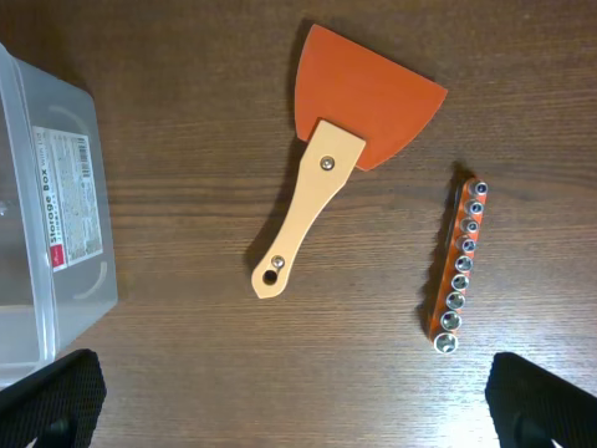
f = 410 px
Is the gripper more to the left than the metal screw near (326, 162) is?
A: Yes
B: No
A: Yes
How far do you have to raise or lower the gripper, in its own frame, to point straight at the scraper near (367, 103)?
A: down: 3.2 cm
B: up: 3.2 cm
B: up: 3.2 cm
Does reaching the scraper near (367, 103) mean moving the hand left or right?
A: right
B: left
A: right
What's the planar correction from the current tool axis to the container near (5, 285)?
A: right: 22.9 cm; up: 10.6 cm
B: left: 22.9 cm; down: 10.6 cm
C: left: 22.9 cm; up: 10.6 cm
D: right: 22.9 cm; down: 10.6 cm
B: left: 22.9 cm; down: 10.6 cm
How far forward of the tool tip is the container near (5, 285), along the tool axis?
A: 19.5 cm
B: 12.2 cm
A: 19.5 cm
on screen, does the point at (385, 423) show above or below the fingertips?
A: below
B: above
A: below
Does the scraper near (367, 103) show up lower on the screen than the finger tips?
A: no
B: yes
A: no
